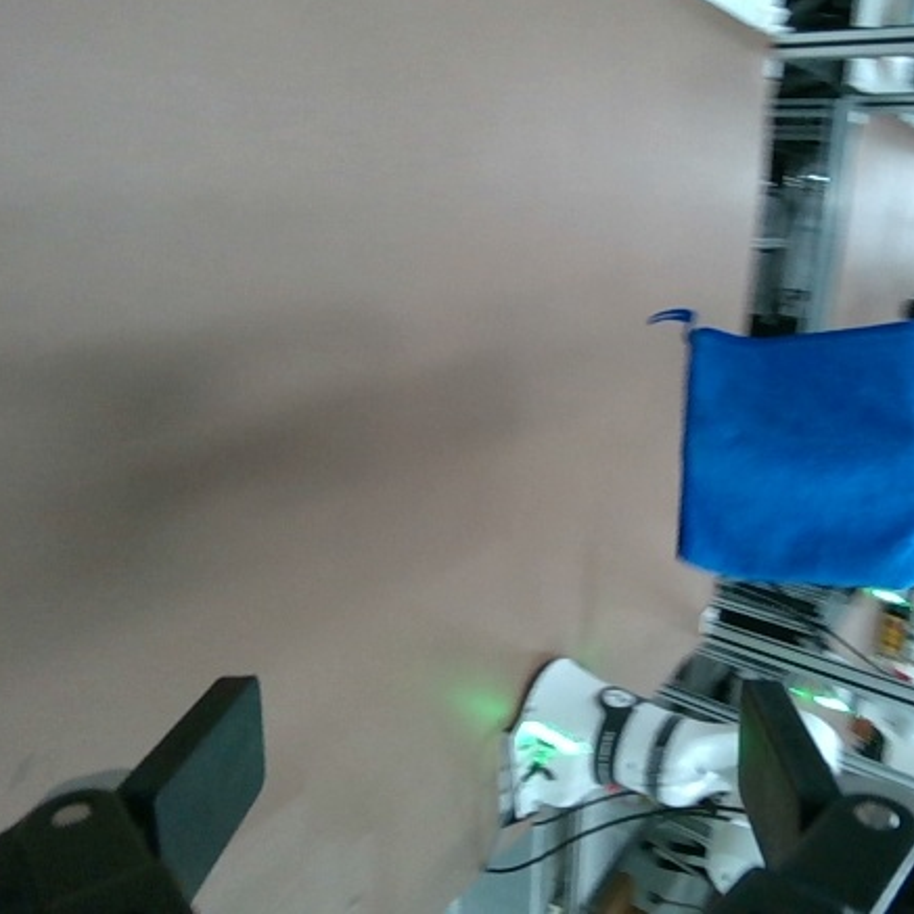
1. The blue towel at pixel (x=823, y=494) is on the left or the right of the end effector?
Right
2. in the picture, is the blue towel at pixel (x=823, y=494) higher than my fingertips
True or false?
True
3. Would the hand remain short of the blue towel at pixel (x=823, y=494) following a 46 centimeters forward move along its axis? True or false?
False
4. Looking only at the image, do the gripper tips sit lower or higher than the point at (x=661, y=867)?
Higher
